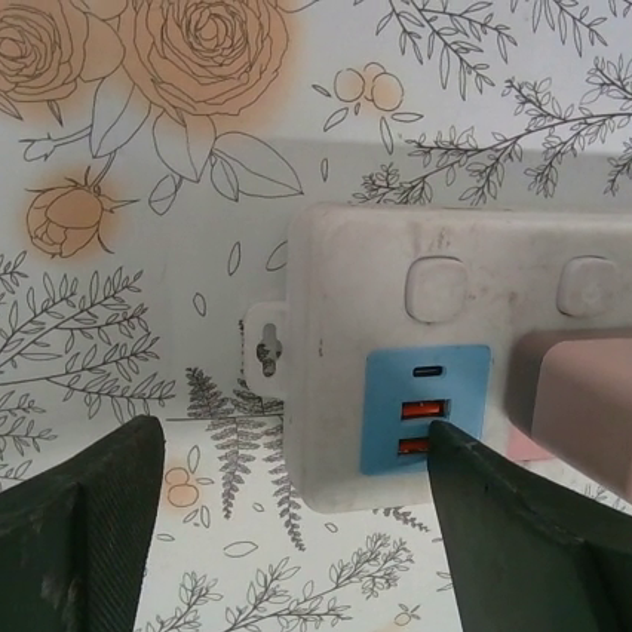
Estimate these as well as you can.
Does moving the blue USB block at (423,374) to the image centre require decreasing its x-coordinate?
Answer:
Yes.
If a loop walks image rows from top to bottom, which of the blue USB block at (423,374) or the socket strip does it hit first?
Answer:
The socket strip.
Reading the picture upward from its lower edge, which comes last, the blue USB block at (423,374) or the socket strip?
Answer:
The socket strip.
